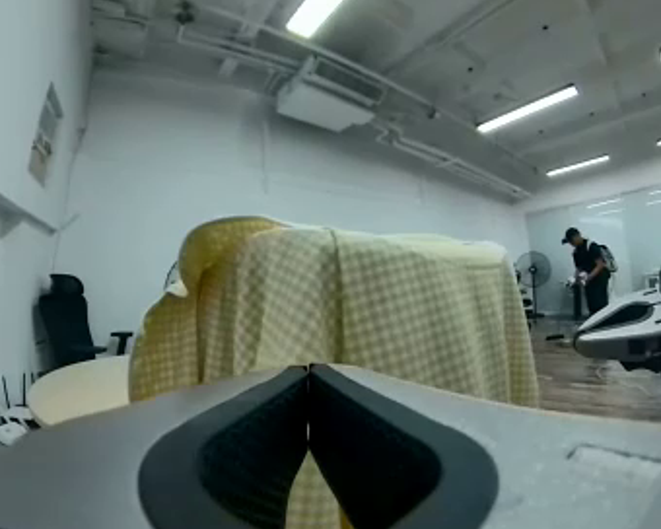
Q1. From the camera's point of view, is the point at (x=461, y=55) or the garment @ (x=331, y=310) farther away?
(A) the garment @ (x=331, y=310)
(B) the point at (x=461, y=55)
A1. B

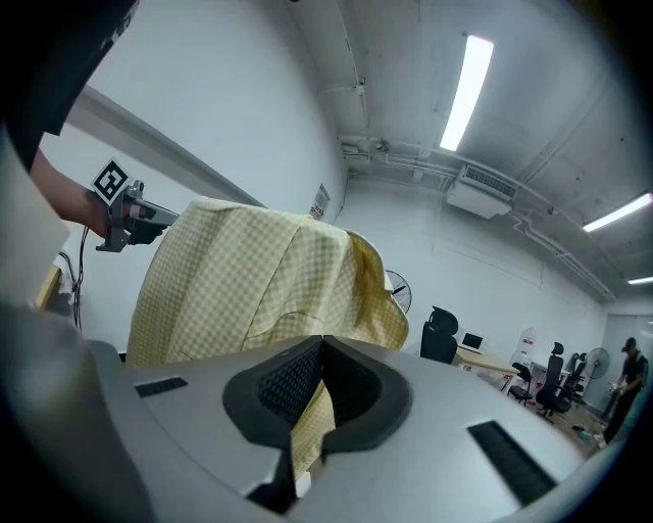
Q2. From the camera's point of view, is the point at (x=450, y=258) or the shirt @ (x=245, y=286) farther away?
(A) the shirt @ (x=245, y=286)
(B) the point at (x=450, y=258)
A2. B

